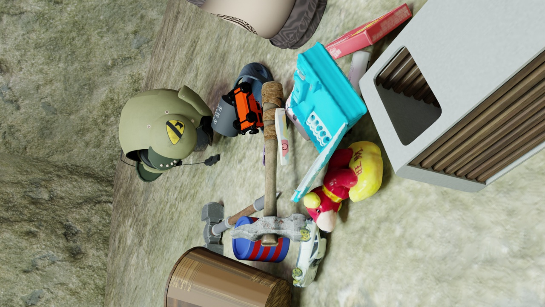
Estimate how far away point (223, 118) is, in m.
0.926
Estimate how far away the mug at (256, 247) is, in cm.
70.5
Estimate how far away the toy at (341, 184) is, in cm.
53.6
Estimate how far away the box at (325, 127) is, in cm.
50.5
